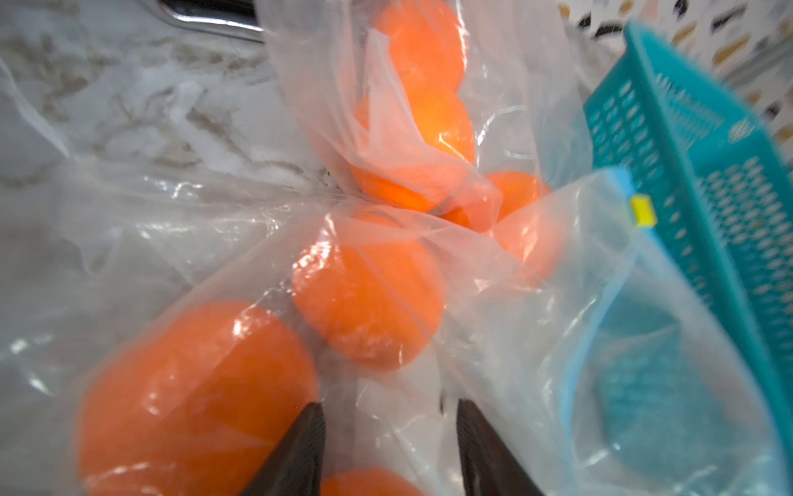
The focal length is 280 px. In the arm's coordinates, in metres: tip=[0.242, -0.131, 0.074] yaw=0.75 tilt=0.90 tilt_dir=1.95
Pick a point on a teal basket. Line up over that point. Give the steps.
Teal basket: at (670, 126)
Spot straight below the gripper: (341, 398)
Gap right in the image ≈ 0.182 m
Gap up in the image ≈ 0.154 m
Image right, in the arm's axes = (cos(yaw), sin(yaw)) = (cos(0.75), sin(0.75)) = (0.732, 0.682)
Image up, in the arm's axes = (-sin(yaw), cos(yaw)) = (-0.682, 0.732)
Move = gap right × image right + gap up × image up = 0.182 × (0.732, 0.682) + 0.154 × (-0.682, 0.732) = (0.028, 0.237) m
New position = tip + move = (0.242, -0.131) + (0.028, 0.237) = (0.270, 0.106) m
Distance to move = √(0.028² + 0.237²) = 0.239 m
Lined up already (within 0.02 m)? 0.239 ≥ 0.02, so no
